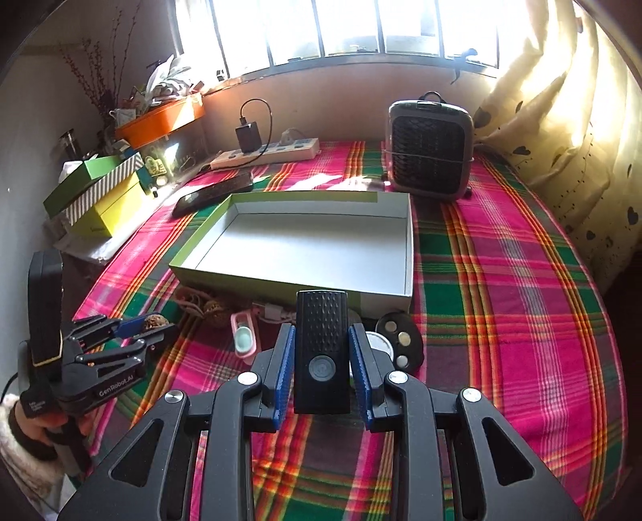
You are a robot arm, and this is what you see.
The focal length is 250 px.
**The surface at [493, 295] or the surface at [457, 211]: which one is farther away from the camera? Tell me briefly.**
Probably the surface at [457, 211].

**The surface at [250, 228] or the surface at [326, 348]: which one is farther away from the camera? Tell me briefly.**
Probably the surface at [250, 228].

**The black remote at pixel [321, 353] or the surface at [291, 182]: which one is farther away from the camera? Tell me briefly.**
Probably the surface at [291, 182].

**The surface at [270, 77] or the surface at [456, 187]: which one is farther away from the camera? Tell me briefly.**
Probably the surface at [270, 77].

